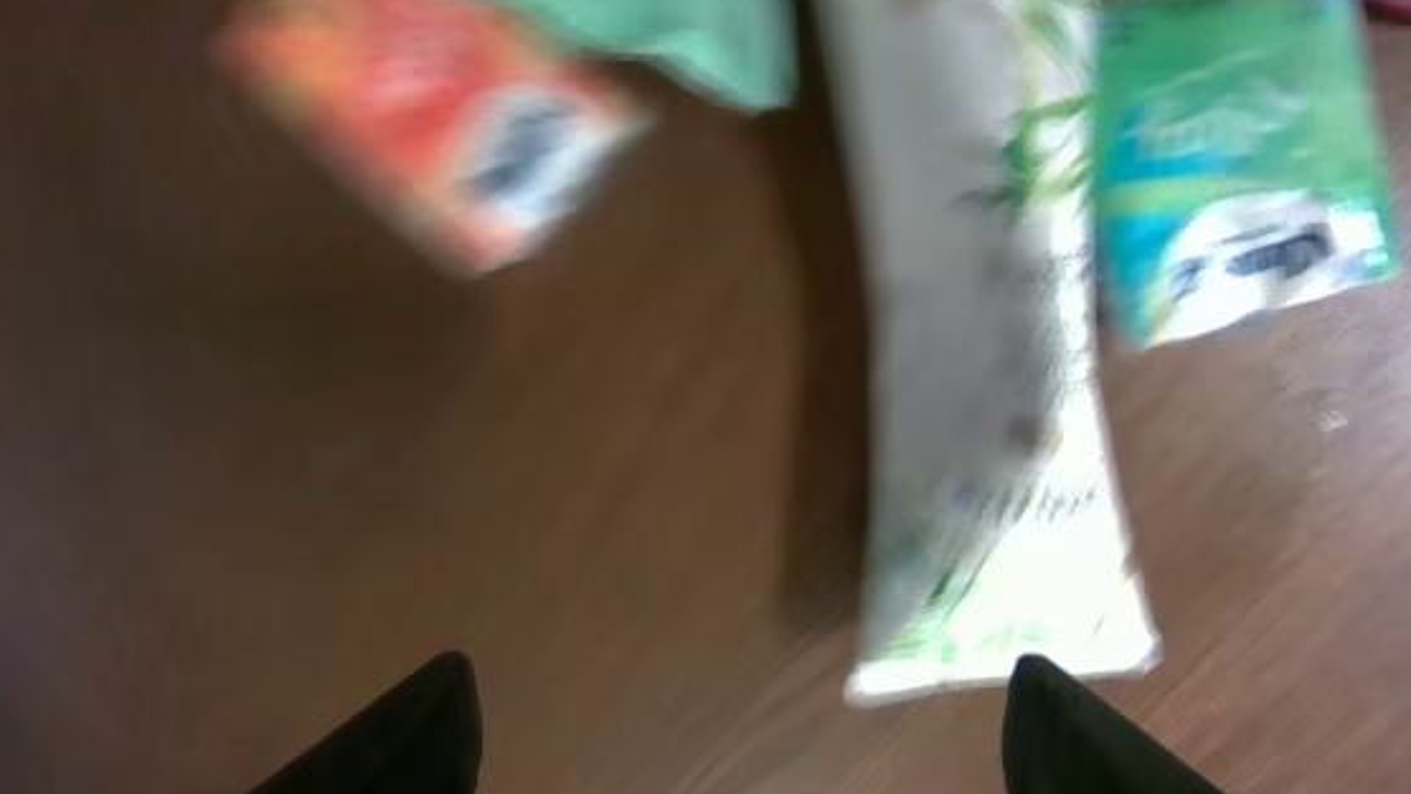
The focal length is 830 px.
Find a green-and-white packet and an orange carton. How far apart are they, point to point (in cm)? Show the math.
Green-and-white packet: at (1234, 133), depth ≈ 16.6 cm
Orange carton: at (422, 97), depth ≈ 19.1 cm
Difference in the image plane ≈ 17.5 cm
Depth difference = 19.1 - 16.6 = 2.5 cm
Total distance = √(difference in the image plane² + depth difference²) = √(17.5² + 2.5²) = 17.7 cm
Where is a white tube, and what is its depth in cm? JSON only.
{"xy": [980, 325], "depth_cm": 19.6}
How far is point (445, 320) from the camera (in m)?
0.239
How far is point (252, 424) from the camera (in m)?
0.258
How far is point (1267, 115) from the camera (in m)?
0.165
